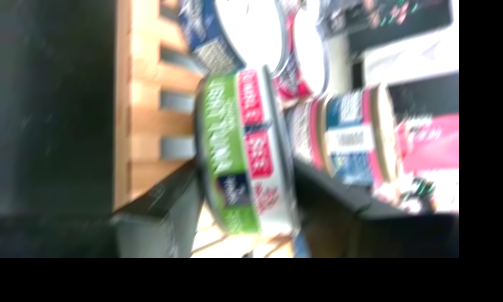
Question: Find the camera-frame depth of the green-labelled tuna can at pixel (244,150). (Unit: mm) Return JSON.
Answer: {"answer_mm": 82}

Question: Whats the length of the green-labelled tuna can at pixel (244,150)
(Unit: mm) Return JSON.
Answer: {"answer_mm": 68}

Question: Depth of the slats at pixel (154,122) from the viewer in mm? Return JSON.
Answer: {"answer_mm": 121}

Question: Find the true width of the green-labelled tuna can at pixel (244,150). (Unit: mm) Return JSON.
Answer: {"answer_mm": 33}

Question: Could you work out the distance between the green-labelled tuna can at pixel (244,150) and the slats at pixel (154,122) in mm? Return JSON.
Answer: {"answer_mm": 60}

